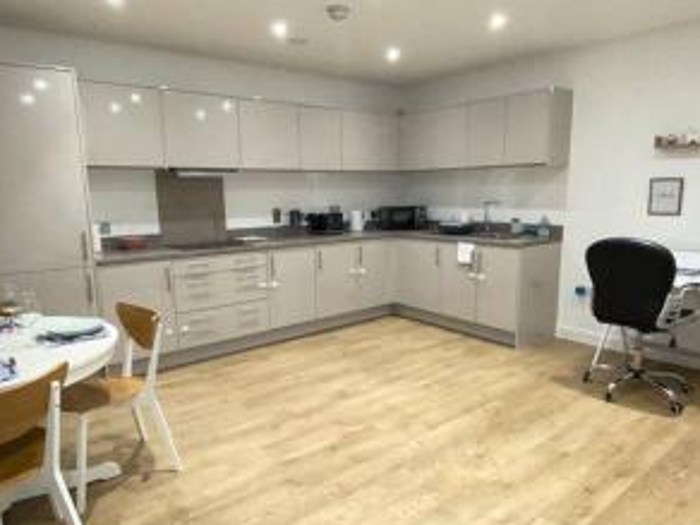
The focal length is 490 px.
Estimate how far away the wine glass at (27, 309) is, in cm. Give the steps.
Edge pixels: (31, 289), (26, 328)
Real size: about 18.9 cm
Size in the image = sqrt((31 - 26)^2 + (328 - 289)^2) = 39 px
Distance = focal length * real size / size in the image = 490 * 18.9 / 39 = 237.5 cm
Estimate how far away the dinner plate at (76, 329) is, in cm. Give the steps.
Edge pixels: (41, 331), (105, 330)
Real size: about 29.0 cm
Size in the image = sqrt((105 - 41)^2 + (331 - 330)^2) = 64 px
Distance = focal length * real size / size in the image = 490 * 29.0 / 64 = 222.0 cm
